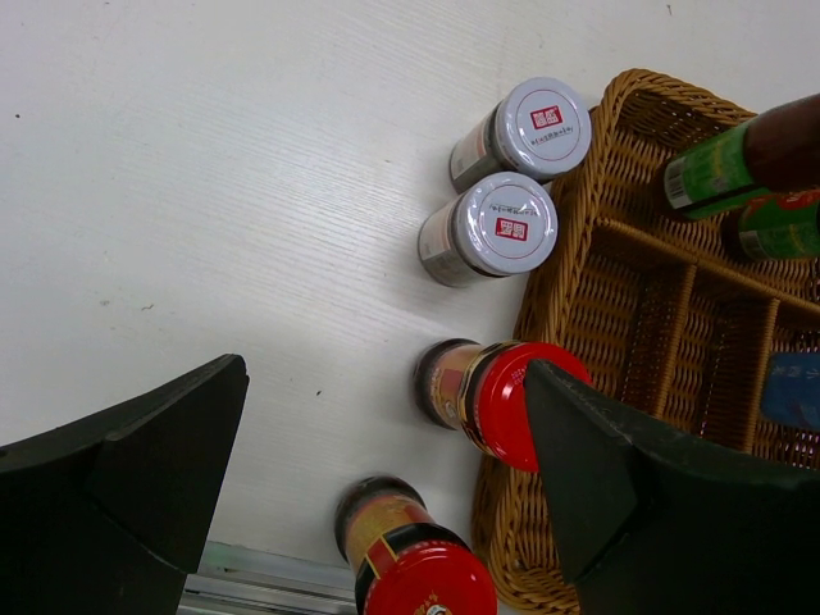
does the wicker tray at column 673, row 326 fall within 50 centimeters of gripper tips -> Yes
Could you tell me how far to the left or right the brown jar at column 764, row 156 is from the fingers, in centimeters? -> right by 22.4
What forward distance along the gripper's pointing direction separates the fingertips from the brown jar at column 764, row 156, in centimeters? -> 18.4
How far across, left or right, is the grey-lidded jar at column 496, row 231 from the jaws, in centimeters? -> right by 6.0
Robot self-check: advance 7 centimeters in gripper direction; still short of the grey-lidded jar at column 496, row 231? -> Yes
